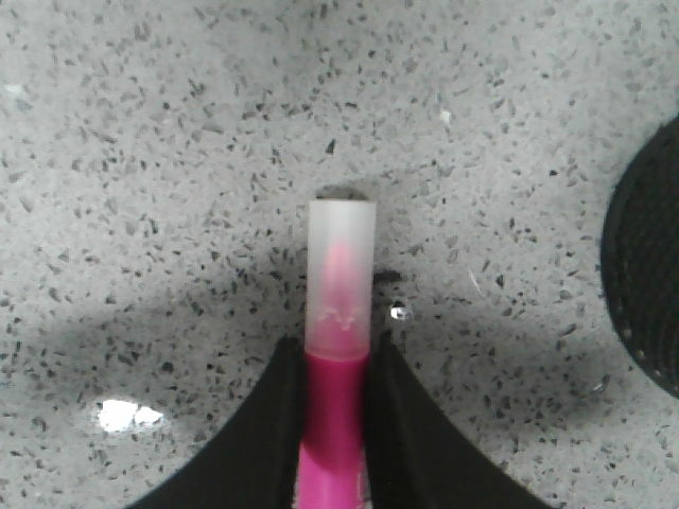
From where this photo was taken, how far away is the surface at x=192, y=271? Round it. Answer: Looks like 12 centimeters.
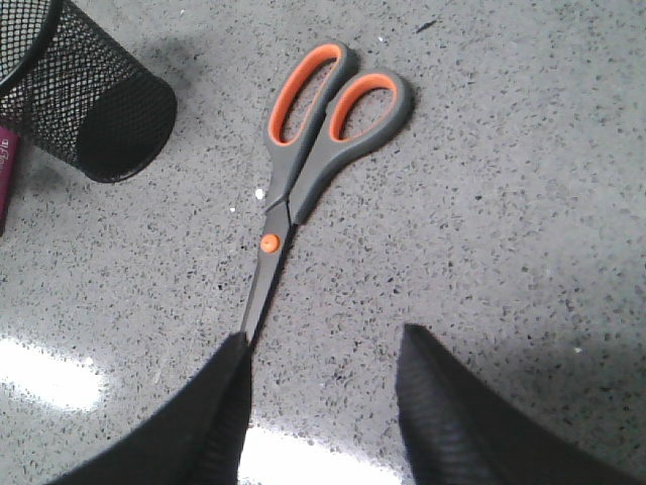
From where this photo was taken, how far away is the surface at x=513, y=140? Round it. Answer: Looks like 23 centimeters.
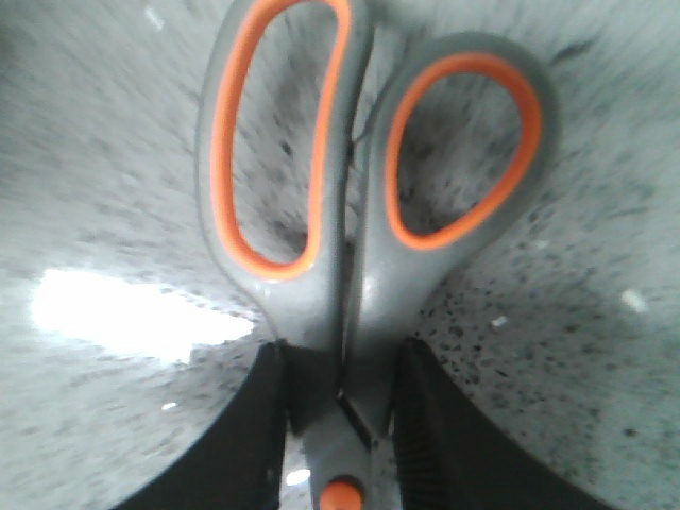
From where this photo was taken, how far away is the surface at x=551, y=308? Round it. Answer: Looks like 16 centimeters.
